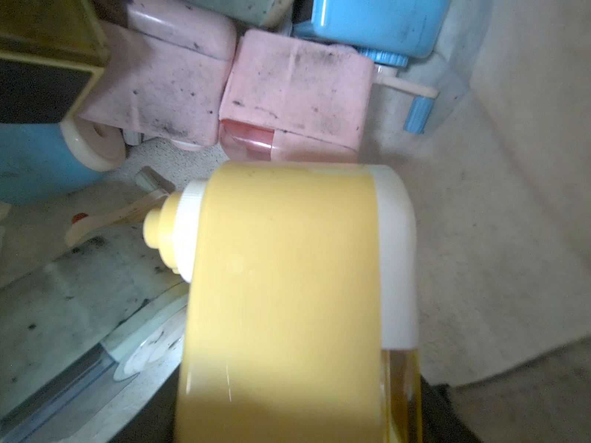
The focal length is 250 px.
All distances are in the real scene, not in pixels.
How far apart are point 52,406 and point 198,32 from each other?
6.00 inches

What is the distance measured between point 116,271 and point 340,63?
0.455 feet

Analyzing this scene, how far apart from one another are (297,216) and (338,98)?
7.1 cm

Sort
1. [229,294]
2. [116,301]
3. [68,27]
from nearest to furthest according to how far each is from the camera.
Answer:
[229,294], [68,27], [116,301]

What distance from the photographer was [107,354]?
4.17 inches

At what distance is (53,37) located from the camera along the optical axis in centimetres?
8.8

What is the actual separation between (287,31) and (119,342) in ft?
0.512

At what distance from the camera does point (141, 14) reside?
0.103 metres

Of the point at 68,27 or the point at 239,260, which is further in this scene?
the point at 68,27

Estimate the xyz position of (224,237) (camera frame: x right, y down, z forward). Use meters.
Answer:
(-0.020, 0.004, 0.070)

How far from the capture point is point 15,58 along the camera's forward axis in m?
0.083

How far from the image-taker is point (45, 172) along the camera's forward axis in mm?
140

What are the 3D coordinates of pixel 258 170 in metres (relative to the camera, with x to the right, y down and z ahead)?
(-0.012, -0.015, 0.079)

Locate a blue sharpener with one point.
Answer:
[369, 22]

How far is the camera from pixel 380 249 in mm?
68

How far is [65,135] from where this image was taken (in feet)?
0.430

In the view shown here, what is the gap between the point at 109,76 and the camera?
0.112 metres

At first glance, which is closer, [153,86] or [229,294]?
[229,294]
